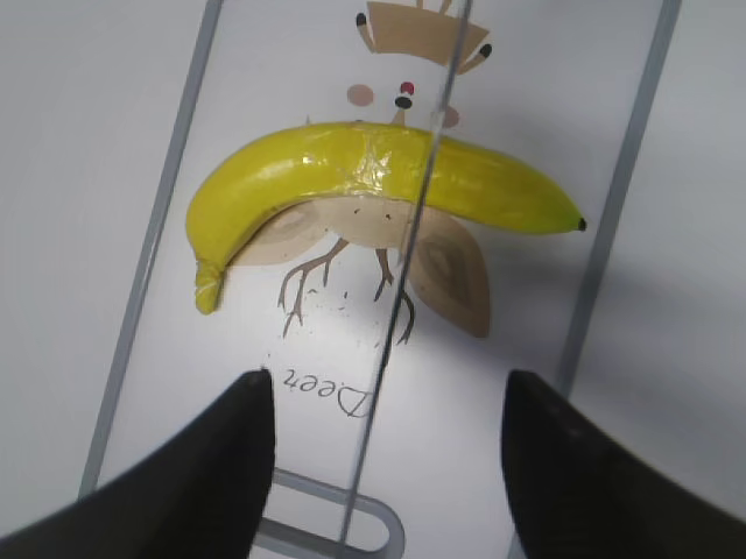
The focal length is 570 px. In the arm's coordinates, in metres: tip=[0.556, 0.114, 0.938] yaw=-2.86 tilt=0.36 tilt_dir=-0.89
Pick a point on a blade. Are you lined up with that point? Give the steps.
Blade: at (447, 90)
Going straight down, the gripper lands at: (430, 319)
Error right in the picture ≈ 0.007 m
Error up in the picture ≈ 0.114 m
Picture right, in the arm's axes = (cos(yaw), sin(yaw)) = (cos(-2.86), sin(-2.86)) = (-0.961, -0.278)
Picture up, in the arm's axes = (-sin(yaw), cos(yaw)) = (0.278, -0.961)
Move = error right × picture right + error up × picture up = 0.007 × (-0.961, -0.278) + 0.114 × (0.278, -0.961) = (0.025, -0.112) m
Goal = tip + move = (0.556, 0.114) + (0.025, -0.112) = (0.581, 0.002) m
Length of the move = √(0.025² + (-0.112)²) = 0.115 m
Lined up (within 0.02 m)? 0.115 ≥ 0.02, so no
